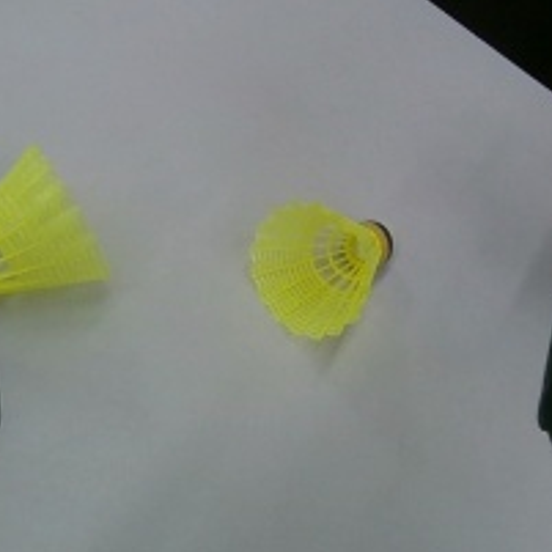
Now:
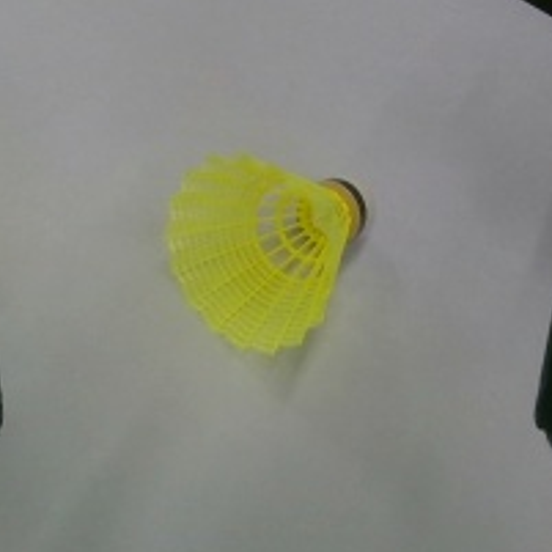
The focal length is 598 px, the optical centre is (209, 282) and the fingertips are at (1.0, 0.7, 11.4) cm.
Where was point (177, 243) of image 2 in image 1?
[257, 255]
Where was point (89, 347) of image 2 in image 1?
[192, 324]
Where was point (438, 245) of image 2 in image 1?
[445, 277]
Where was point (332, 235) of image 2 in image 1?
[367, 261]
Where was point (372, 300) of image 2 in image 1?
[392, 311]
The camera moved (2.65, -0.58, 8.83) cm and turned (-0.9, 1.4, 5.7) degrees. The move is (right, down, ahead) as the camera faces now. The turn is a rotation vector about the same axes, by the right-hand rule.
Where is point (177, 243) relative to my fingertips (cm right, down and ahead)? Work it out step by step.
In image 1: (257, 255)
Lens distortion: small
With the camera's turn undone = (257, 255) rotated by (0.9, -1.4, -5.7) degrees = (239, 242)
Shift in x = 239 - 177 = 62 px
Pixels from centre = 239 - 209 = 30 px
Depth = (focal length * move right - pixels from centre * move ahead) / shift = (598 * 2.65 - 30 * 8.83) / 62 = (1584.7 - 264.9) / 62 = 1319.8 / 62 = 21.3 cm
Right of the camera = (x - centre x) * depth / focal length = (177 - 209) * 21.3 / 598 = -1.1 cm
Down from the camera = (y - centre y) * depth / focal length = (243 - 282) * 21.3 / 598 = -1.4 cm
Offset = (right, down, depth) - fingertips = (-1.1, -1.4, 21.3) - (1.0, 0.7, 11.4) = (-2.1, -2.1, 9.9) cm
Is that point where the fingertips would close? no
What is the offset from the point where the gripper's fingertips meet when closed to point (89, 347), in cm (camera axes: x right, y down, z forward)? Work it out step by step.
In image 1: (192, 324)
Lens distortion: small
With the camera's turn undone = (192, 324) rotated by (0.9, -1.4, -5.7) degrees = (181, 317)
Shift in x = 181 - 89 = 92 px
Pixels from centre = 181 - 209 = -28 px
Depth = (focal length * move right - pixels from centre * move ahead) / shift = (598 * 2.65 - (-28) * 8.83) / 92 = (1584.7 - (-247.24)) / 92 = 1831.94 / 92 = 19.9 cm
Right of the camera = (x - centre x) * depth / focal length = (89 - 209) * 19.9 / 598 = -4.0 cm
Down from the camera = (y - centre y) * depth / focal length = (347 - 282) * 19.9 / 598 = 2.2 cm
Offset = (right, down, depth) - fingertips = (-4.0, 2.2, 19.9) - (1.0, 0.7, 11.4) = (-5.0, 1.5, 8.5) cm
Is that point where the fingertips would close? no
